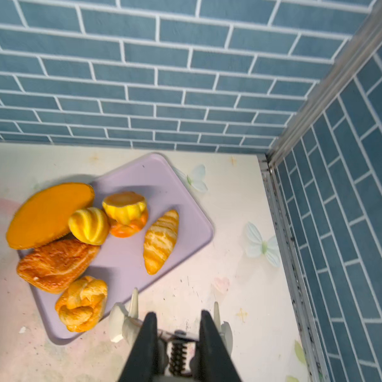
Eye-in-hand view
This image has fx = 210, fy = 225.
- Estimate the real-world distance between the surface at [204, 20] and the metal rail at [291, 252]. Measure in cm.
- 50.8cm.
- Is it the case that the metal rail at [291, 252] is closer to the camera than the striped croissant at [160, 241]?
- Nope.
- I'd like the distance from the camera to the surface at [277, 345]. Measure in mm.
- 438mm.
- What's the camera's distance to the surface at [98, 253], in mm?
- 446mm.
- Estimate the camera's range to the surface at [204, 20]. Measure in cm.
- 36.4cm.
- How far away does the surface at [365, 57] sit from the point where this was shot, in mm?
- 412mm.
